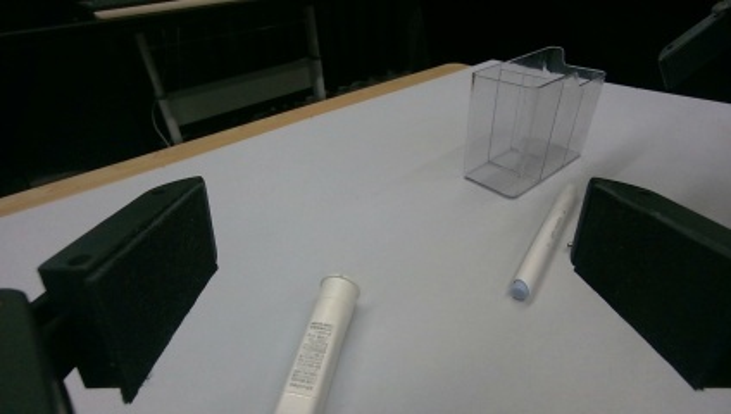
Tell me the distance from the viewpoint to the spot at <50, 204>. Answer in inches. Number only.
15.2
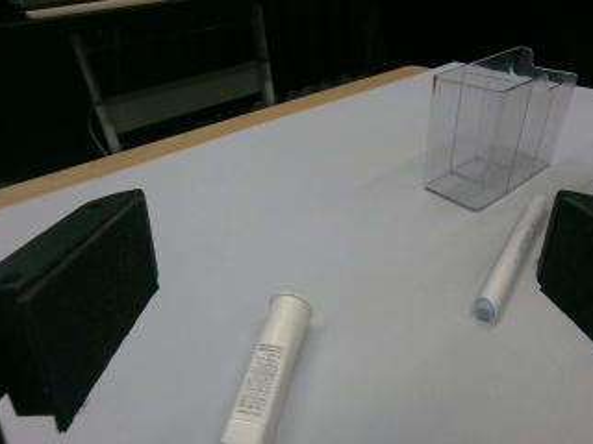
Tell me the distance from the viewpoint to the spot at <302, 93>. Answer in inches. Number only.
106.0
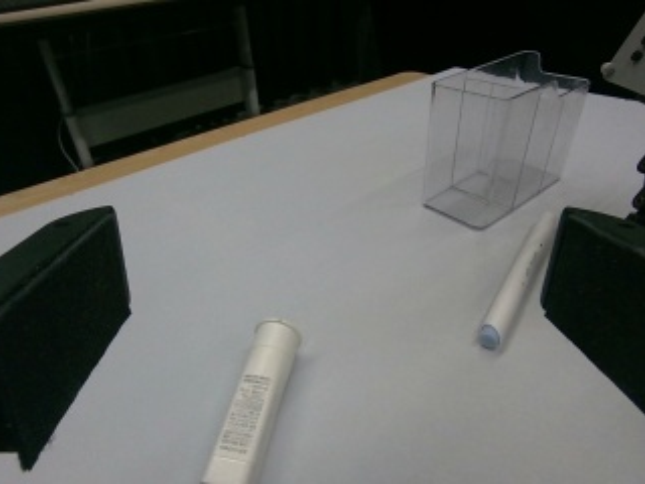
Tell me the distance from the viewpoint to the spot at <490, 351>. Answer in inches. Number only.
9.8
